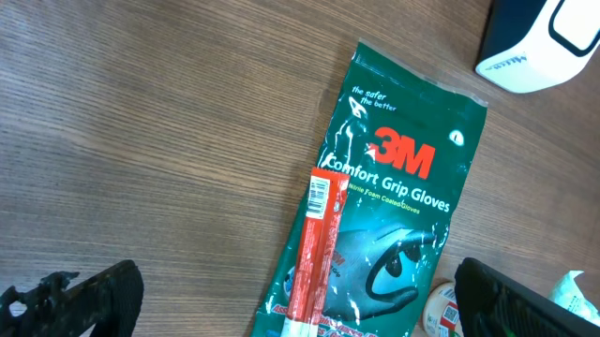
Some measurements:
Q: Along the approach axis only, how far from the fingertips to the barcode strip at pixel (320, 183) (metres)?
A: 0.143 metres
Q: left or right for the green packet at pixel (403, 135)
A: right
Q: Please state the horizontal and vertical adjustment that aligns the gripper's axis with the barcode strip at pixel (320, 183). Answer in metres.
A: 0.016 metres to the right, then 0.045 metres down
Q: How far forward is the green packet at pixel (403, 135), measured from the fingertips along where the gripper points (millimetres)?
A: 175 millimetres
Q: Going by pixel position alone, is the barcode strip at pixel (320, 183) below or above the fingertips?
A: above
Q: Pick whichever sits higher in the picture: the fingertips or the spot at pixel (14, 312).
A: the fingertips
